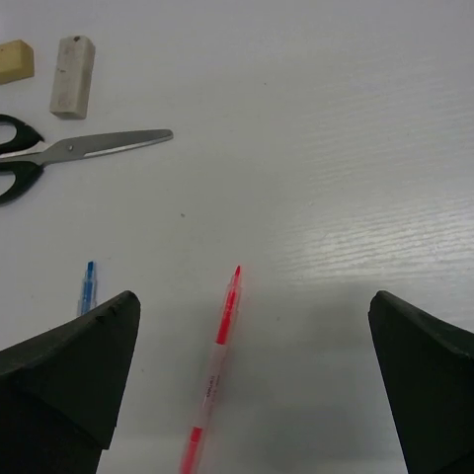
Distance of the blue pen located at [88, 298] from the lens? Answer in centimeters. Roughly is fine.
approximately 24 cm
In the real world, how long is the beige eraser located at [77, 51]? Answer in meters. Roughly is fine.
approximately 0.06 m
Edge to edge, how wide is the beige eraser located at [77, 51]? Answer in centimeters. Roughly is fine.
approximately 2 cm
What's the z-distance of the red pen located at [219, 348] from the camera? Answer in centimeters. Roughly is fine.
approximately 22 cm
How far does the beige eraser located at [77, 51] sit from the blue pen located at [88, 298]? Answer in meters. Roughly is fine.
approximately 0.16 m
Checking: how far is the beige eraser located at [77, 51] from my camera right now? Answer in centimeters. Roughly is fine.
approximately 26 cm
